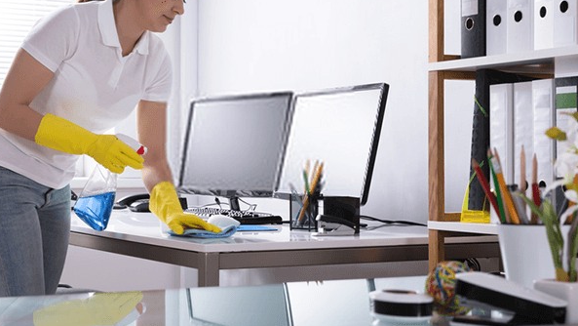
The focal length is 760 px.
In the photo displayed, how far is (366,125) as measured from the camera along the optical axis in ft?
6.82

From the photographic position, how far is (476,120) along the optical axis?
1659mm

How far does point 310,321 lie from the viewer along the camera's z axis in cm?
86

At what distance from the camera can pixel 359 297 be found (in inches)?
40.0

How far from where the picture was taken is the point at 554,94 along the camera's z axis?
1.46 metres

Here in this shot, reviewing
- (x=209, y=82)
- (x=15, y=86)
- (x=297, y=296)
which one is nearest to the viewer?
(x=297, y=296)

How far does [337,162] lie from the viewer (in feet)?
7.11

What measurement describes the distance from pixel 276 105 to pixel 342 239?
0.64m

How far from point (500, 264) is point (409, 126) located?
544 mm

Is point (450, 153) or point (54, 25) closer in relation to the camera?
point (54, 25)

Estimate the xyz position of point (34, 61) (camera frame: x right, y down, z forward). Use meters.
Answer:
(-0.58, -0.23, 1.70)

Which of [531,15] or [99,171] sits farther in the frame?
[99,171]

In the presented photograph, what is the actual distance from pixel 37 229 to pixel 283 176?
82cm

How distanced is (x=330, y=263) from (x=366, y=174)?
0.40 metres

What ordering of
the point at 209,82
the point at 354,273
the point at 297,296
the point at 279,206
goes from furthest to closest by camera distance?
the point at 209,82, the point at 279,206, the point at 354,273, the point at 297,296

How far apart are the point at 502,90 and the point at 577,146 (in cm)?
80

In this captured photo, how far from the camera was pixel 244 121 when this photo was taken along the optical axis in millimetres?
2343

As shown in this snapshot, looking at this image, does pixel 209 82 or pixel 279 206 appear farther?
pixel 209 82

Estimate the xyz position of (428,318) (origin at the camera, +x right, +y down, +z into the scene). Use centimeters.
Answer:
(15, 16, 81)

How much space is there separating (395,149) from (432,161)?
2.17 feet

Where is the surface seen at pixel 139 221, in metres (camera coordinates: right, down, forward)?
(-0.44, 0.17, 2.25)

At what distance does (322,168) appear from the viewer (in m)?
1.96

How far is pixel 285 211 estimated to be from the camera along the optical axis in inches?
113
